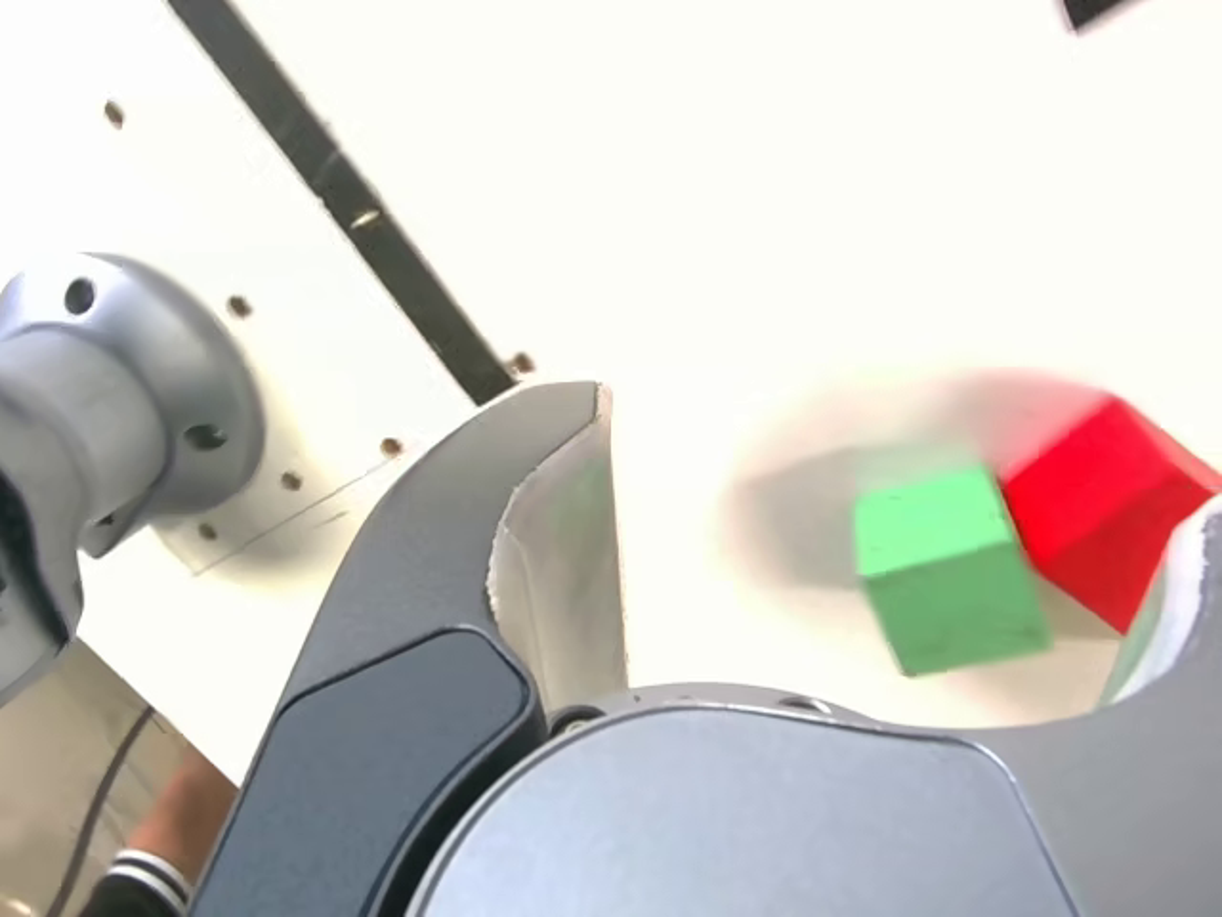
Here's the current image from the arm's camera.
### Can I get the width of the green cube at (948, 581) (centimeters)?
4.0 cm

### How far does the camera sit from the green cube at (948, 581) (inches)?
7.9 in

